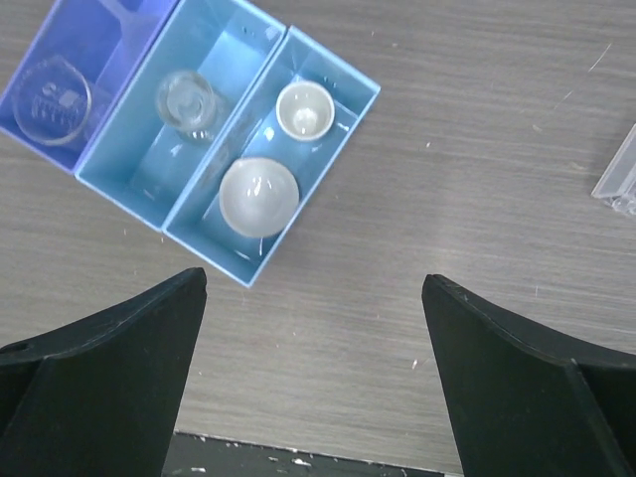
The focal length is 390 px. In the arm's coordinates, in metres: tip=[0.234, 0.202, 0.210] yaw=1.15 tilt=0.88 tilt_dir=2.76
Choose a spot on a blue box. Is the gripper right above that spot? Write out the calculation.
Blue box: pixel (195, 224)
Where the gripper would land: (326, 259)
Gap right in the image: about -0.111 m
Gap up in the image: about 0.029 m
Image right, in the arm's axes = (cos(yaw), sin(yaw)) = (cos(1.15), sin(1.15)) = (0.408, 0.913)
Image up, in the arm's axes = (-sin(yaw), cos(yaw)) = (-0.913, 0.408)
Move = gap right * image right + gap up * image up = -0.111 * (0.408, 0.913) + 0.029 * (-0.913, 0.408) = (-0.072, -0.090) m
Target = tip + move = (0.234, 0.202) + (-0.072, -0.090) = (0.162, 0.112) m
Length of the move = sqrt((-0.072)^2 + (-0.090)^2) = 0.115 m
Lined up (within 0.02 m)? 0.115 >= 0.02, so no
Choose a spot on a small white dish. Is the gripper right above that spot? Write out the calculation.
Small white dish: pixel (259, 196)
Where the gripper would land: (326, 259)
Gap right in the image: about -0.055 m
Gap up in the image: about 0.052 m
Image right, in the arm's axes = (cos(yaw), sin(yaw)) = (cos(1.15), sin(1.15)) = (0.408, 0.913)
Image up, in the arm's axes = (-sin(yaw), cos(yaw)) = (-0.913, 0.408)
Move = gap right * image right + gap up * image up = -0.055 * (0.408, 0.913) + 0.052 * (-0.913, 0.408) = (-0.070, -0.029) m
Target = tip + move = (0.234, 0.202) + (-0.070, -0.029) = (0.164, 0.173) m
Length of the move = sqrt((-0.070)^2 + (-0.029)^2) = 0.076 m
Lined up (within 0.02 m)? 0.076 >= 0.02, so no
